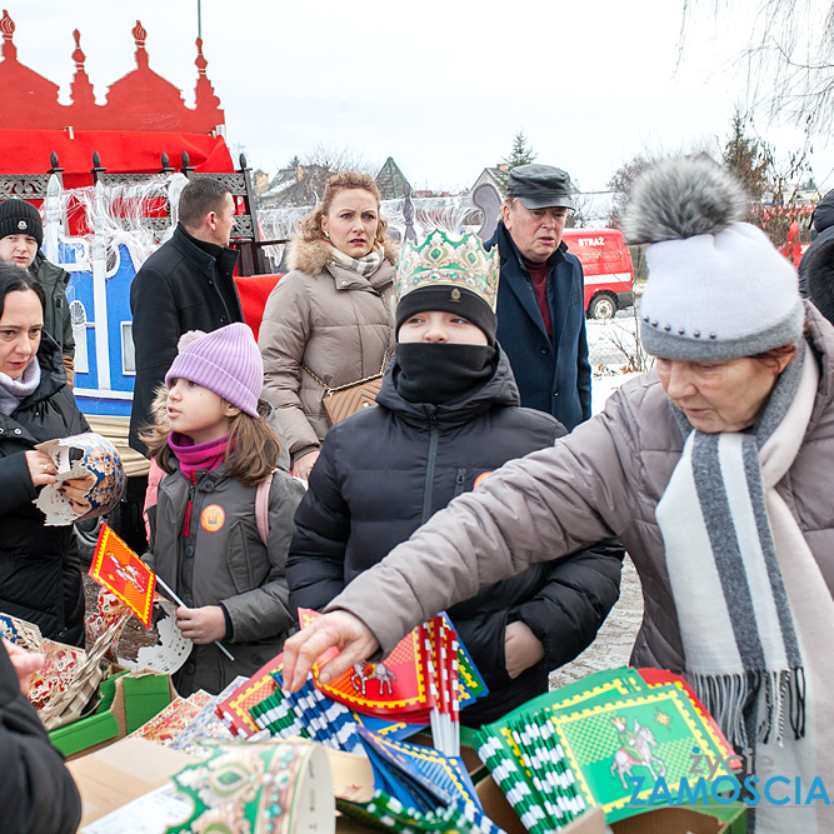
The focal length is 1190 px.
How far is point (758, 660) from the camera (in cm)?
159.5
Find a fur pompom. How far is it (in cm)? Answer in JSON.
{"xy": [683, 201], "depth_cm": 162.9}
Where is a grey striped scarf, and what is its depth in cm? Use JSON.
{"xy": [734, 578], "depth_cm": 161.6}
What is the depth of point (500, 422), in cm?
211.1
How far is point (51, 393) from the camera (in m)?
2.641
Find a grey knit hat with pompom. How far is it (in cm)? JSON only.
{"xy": [707, 266], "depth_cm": 161.5}
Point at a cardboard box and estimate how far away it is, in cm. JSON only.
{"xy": [115, 712], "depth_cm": 204.7}
